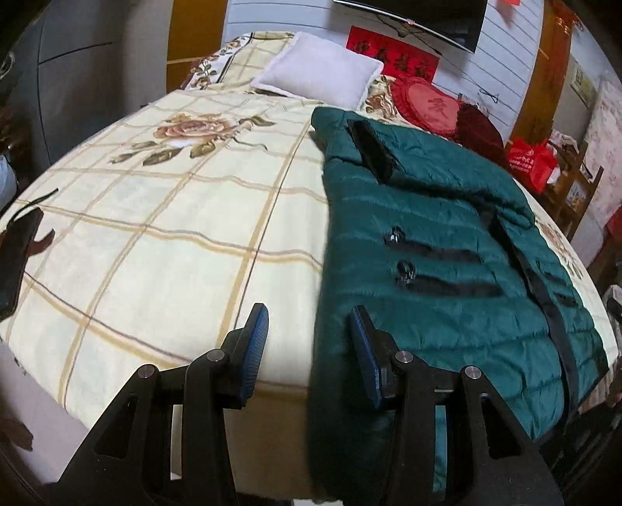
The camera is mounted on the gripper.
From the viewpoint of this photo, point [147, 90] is 963 millimetres away.
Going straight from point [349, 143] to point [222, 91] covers 634 millimetres.
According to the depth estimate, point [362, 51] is 867 millimetres from the camera.
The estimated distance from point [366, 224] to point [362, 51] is 1222 millimetres.
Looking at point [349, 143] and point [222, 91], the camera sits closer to point [349, 143].
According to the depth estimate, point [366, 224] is 201 millimetres from the camera.
